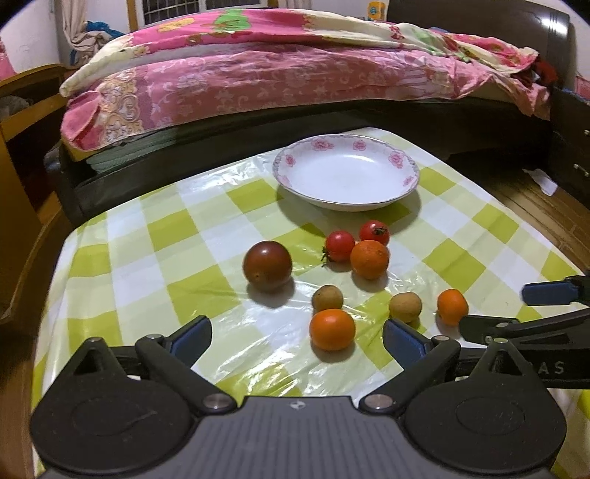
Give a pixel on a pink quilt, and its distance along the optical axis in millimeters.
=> 295,66, 357 mm
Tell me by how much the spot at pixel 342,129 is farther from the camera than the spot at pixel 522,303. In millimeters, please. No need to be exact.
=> 245 mm
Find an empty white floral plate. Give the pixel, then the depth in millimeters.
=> 346,171, 356 mm
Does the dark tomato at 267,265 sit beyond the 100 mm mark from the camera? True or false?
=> True
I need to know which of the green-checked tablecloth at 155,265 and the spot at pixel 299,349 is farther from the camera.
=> The green-checked tablecloth at 155,265
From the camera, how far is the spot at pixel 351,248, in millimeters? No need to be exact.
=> 242 mm
